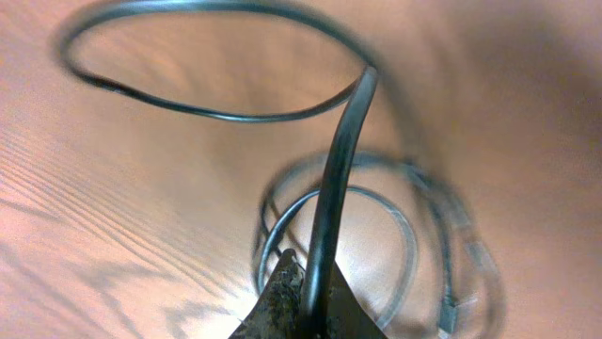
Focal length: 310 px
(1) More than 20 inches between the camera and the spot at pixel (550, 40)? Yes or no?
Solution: No.
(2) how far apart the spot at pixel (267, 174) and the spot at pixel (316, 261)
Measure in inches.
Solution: Roughly 8.6 inches.
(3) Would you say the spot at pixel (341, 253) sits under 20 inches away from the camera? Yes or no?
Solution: Yes.
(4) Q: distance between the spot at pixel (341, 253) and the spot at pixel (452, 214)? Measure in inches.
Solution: Roughly 3.8 inches.
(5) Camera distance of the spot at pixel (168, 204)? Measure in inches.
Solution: Roughly 11.8 inches.
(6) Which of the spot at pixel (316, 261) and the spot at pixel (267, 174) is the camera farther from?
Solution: The spot at pixel (267, 174).
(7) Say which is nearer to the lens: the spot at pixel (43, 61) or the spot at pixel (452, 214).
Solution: The spot at pixel (452, 214).
